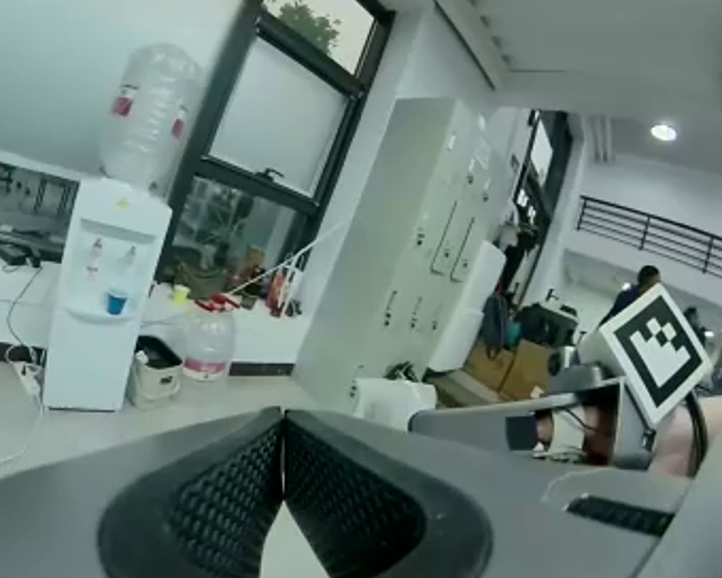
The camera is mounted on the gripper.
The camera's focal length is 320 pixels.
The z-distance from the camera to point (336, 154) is 2.0 m.
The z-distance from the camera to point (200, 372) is 1.3 m.
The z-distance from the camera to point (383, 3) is 1.9 m.
